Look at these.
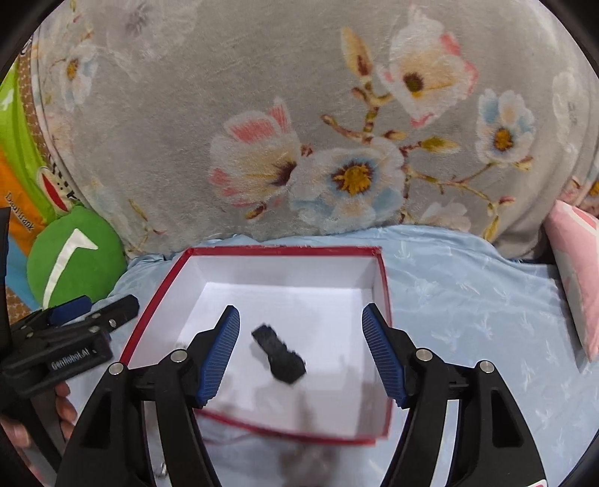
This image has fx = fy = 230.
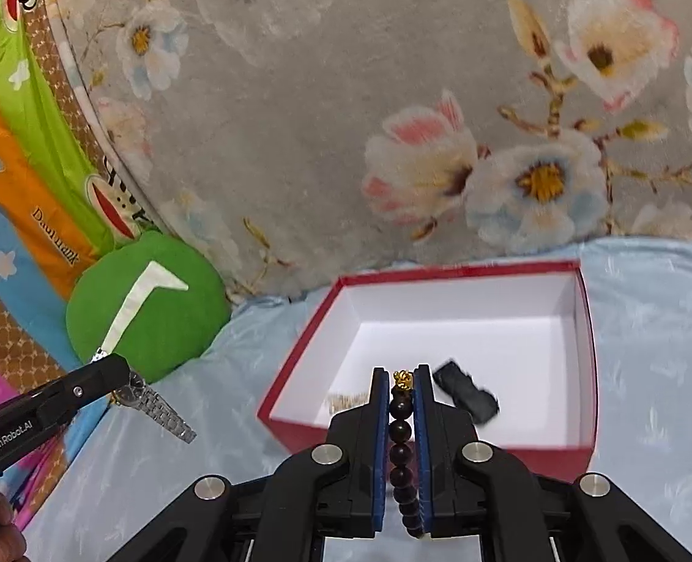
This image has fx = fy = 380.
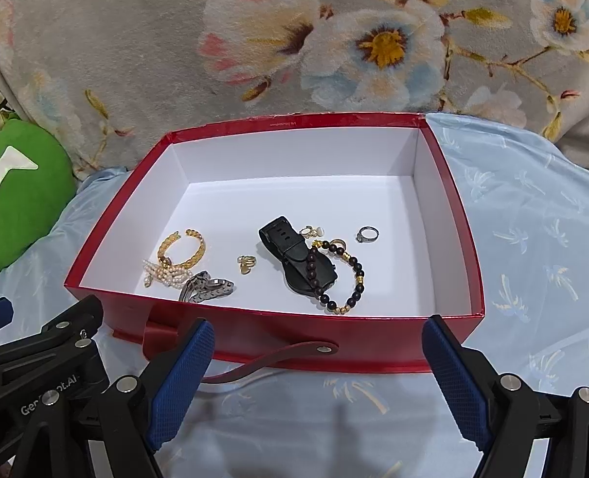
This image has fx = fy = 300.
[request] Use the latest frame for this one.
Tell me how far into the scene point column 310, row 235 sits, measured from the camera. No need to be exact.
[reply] about 13 in
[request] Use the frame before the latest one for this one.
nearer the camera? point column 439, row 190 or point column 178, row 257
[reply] point column 439, row 190
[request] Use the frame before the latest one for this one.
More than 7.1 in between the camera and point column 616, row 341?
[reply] yep
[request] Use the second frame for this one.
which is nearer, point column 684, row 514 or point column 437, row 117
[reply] point column 684, row 514
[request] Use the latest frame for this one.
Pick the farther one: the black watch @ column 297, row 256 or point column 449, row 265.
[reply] the black watch @ column 297, row 256
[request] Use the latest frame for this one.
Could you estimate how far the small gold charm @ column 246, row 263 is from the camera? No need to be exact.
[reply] about 12 in
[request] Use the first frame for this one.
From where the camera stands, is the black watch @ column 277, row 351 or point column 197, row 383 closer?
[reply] point column 197, row 383
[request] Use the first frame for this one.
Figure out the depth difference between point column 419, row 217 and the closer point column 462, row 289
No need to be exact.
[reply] about 4 in
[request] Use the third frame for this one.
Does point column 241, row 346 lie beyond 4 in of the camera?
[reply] yep
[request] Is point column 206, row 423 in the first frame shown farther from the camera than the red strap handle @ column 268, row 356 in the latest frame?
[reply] yep
